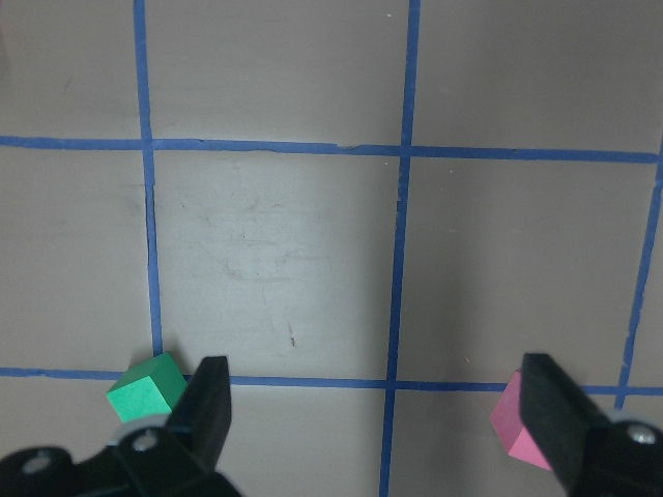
The end effector points straight at the pink cube near (519, 444) after shifting 0.150 m right and 0.202 m down.
Depth-wise, along the approach, the pink cube near (519, 444) lies in front of the fingers by 0.259 m.
